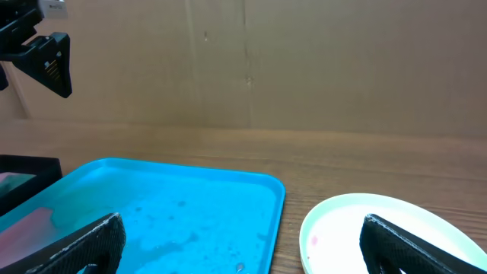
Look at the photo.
State the distance between the gripper fingertips and the wet tray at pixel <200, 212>. [meters] -> I estimate 0.287 m.
Say whether the arm needs to shift left or right to align with the plate at pixel <333, 220>. -> I'm going with right.
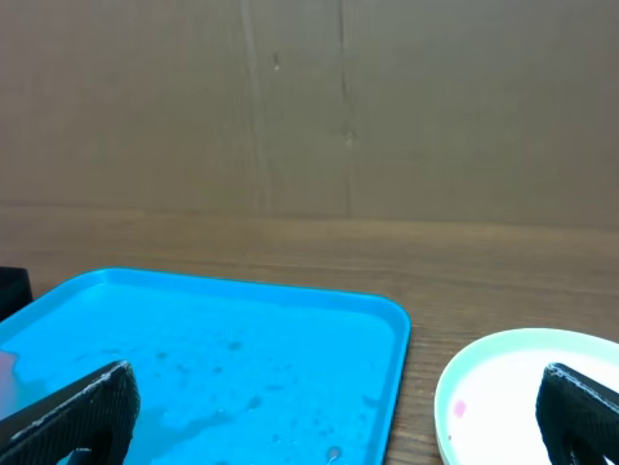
State the distance between the gripper fingertips and the wet tray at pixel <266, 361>. [meters] -> I estimate 0.288 m.
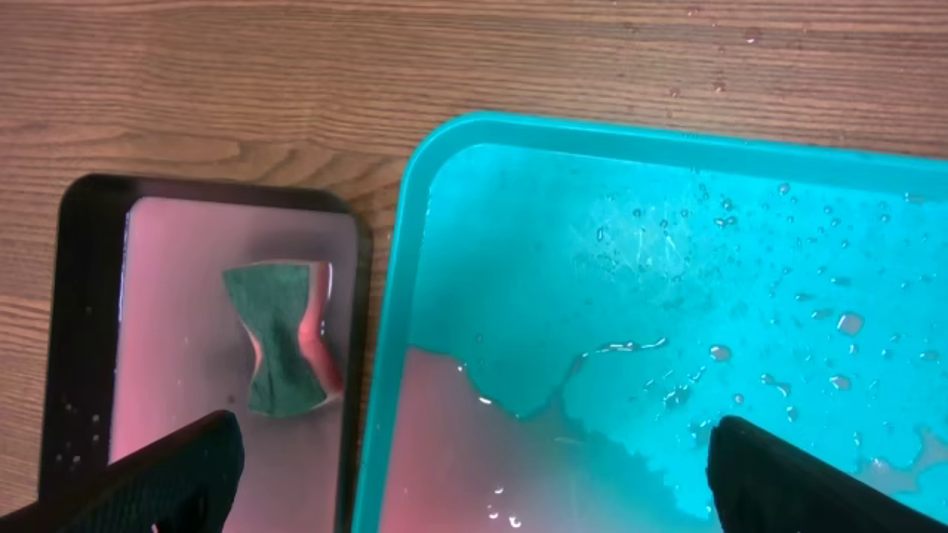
State the distance between the gripper fingertips and the sponge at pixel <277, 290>. [meters] -> I estimate 0.214 m.
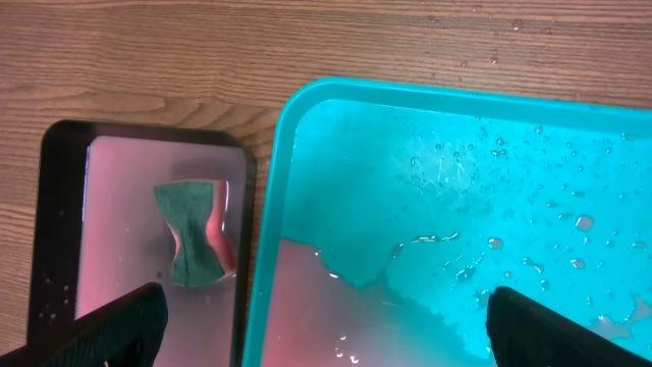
State the distance between the gripper fingertips and the teal tray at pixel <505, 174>. [meters] -> I estimate 0.230 m.
